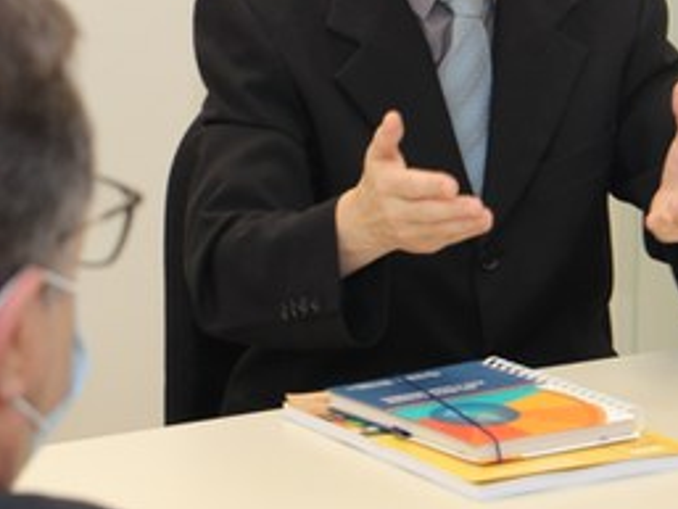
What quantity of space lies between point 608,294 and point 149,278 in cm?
116

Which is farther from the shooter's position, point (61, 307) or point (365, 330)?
point (365, 330)

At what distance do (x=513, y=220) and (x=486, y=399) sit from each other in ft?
1.36

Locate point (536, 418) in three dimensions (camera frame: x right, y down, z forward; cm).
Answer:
(18, 15, 221)

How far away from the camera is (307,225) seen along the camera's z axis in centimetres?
239

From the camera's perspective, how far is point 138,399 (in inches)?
149

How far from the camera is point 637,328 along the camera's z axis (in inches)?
171

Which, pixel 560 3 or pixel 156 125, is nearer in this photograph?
pixel 560 3

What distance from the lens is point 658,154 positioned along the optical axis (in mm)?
2705

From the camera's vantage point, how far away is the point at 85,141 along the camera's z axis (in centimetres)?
120

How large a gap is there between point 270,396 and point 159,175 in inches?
47.7

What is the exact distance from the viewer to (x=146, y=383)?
378 cm

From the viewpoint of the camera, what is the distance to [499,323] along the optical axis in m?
2.63

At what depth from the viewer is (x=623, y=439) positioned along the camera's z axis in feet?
7.21

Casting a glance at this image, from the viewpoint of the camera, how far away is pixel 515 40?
268 cm

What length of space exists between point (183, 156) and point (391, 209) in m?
0.41

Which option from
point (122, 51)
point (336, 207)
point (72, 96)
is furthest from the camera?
point (122, 51)

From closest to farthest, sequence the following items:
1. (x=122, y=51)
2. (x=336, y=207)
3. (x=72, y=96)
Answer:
(x=72, y=96), (x=336, y=207), (x=122, y=51)

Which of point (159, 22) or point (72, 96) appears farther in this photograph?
point (159, 22)

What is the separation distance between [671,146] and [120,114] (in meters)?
1.29

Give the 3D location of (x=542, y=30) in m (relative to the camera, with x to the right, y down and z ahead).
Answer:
(0.23, -0.25, 2.69)

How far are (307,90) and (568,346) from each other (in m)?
0.41

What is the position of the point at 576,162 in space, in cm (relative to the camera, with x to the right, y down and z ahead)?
(26, -10, 269)
